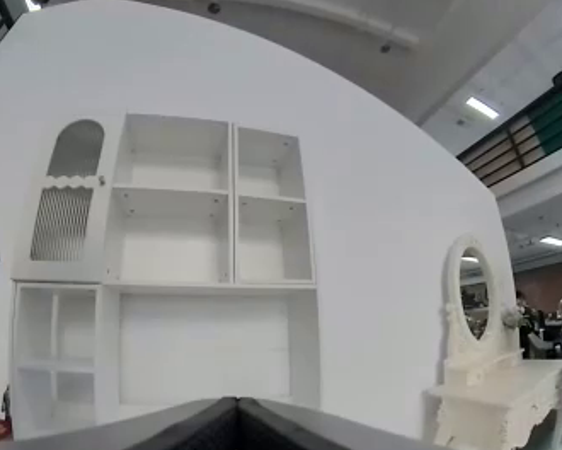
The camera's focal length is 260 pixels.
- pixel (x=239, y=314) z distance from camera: 38.7 in.
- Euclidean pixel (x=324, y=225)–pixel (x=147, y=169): 33.3 in.
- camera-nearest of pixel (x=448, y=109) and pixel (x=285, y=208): Pixel (x=285, y=208).
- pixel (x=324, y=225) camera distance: 48.8 in.
